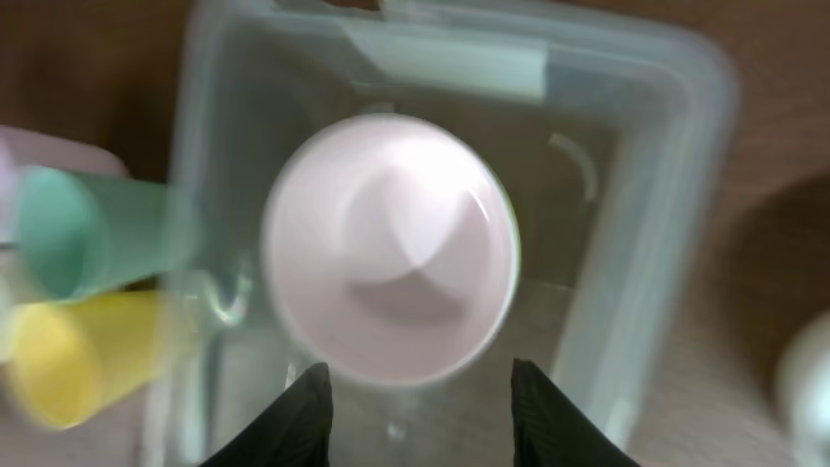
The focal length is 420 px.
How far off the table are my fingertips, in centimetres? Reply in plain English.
The drop is 15.4 cm.

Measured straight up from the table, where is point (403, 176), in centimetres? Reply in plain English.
It's 3.4 cm up.

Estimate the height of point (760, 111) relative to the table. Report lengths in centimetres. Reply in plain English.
Its height is 0.0 cm.

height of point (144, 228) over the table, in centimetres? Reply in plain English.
It's 5.4 cm up.

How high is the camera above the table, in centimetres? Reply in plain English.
The camera is at 24.0 cm.

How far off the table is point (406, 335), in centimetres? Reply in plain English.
Its height is 4.1 cm.

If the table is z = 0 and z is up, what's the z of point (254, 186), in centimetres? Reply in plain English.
It's 0.0 cm up.

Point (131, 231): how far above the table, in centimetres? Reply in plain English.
Its height is 6.3 cm.

